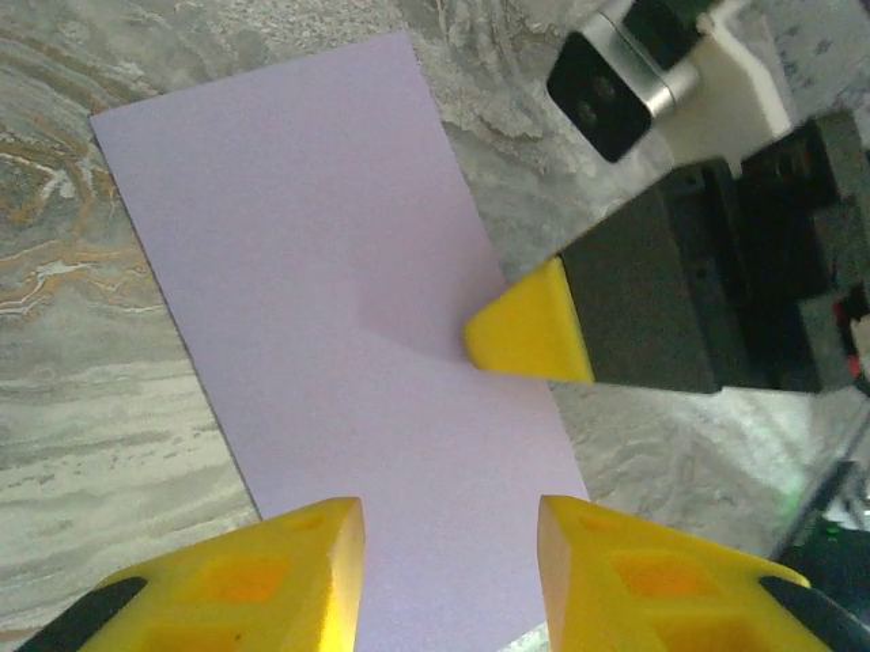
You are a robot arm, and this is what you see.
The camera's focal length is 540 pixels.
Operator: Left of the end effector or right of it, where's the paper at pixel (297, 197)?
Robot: left
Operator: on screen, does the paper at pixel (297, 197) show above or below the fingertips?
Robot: above
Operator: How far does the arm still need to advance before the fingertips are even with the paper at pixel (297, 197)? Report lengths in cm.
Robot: 11.3 cm
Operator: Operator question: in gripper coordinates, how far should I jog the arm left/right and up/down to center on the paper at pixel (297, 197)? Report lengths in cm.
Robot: left: 5.2 cm, up: 3.3 cm
